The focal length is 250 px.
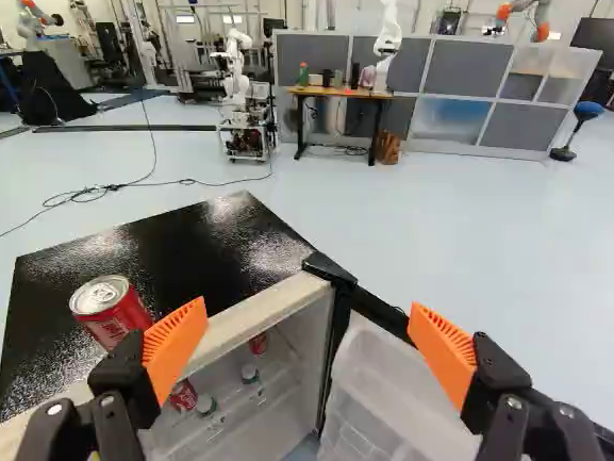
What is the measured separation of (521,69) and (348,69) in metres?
1.93

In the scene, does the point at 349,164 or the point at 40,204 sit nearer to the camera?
the point at 40,204

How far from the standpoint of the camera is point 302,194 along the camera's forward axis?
7.957ft

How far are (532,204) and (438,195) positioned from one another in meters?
0.87

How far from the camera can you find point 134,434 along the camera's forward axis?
8.5cm

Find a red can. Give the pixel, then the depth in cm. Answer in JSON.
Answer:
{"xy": [115, 312], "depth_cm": 26.3}

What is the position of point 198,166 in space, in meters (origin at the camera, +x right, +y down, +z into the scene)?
(-1.179, -0.687, 2.868)

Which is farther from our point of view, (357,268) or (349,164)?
(349,164)

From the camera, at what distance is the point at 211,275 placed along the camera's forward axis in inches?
17.37

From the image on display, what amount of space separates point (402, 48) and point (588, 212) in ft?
8.29

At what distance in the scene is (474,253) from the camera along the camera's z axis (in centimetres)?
176.7

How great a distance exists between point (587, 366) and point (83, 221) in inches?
126.32

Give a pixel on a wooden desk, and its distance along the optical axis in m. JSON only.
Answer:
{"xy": [337, 92], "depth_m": 2.840}

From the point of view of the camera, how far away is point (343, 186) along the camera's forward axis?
8.477ft

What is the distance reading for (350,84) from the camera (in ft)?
10.13

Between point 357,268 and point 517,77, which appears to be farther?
point 517,77

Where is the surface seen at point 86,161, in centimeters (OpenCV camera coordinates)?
(-245.1, -76.5, 291.3)

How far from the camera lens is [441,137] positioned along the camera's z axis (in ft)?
11.15

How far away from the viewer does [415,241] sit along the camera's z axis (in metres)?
1.87
